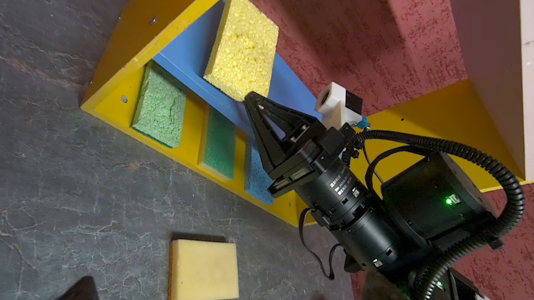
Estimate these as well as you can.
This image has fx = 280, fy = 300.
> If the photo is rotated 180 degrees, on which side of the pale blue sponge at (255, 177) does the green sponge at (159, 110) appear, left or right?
right
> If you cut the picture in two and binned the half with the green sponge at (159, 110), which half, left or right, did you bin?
left
